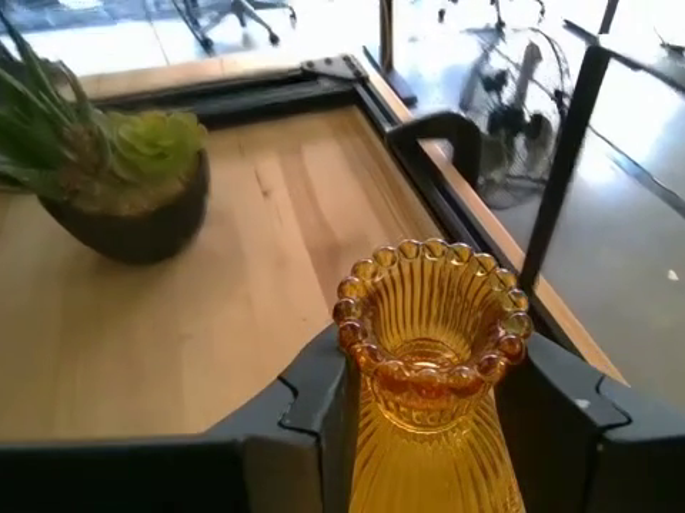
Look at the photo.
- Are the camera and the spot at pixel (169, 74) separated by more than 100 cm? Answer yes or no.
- No.
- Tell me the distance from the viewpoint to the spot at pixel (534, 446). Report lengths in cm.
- 7.5 cm.
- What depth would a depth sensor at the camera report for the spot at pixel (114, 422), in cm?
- 25.4 cm.
